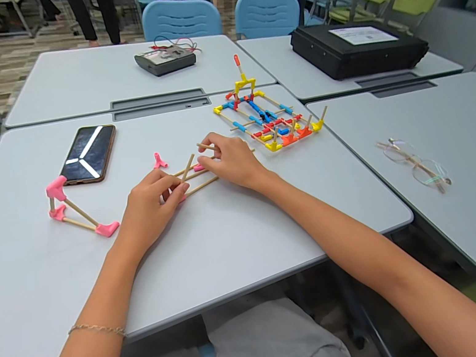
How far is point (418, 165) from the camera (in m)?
0.457
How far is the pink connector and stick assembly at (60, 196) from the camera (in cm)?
33.1
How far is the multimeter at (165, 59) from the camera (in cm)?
75.0
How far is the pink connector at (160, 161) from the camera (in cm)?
45.1
